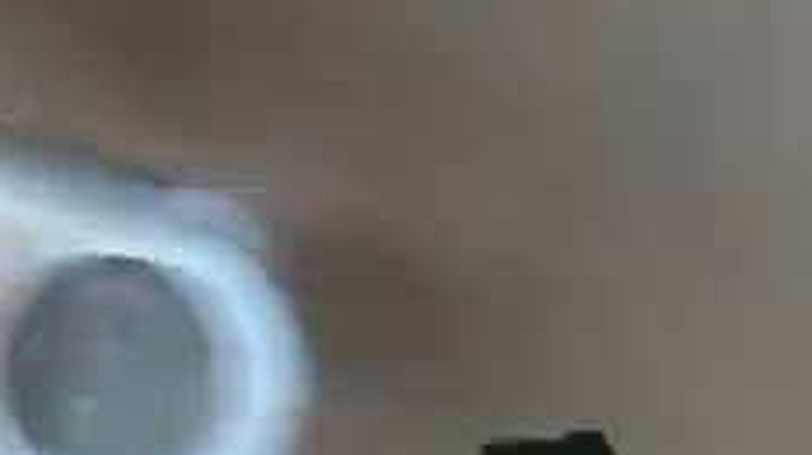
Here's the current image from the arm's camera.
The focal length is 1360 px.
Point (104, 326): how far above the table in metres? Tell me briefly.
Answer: Its height is 0.000 metres.
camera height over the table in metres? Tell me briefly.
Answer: The camera is at 0.232 metres.
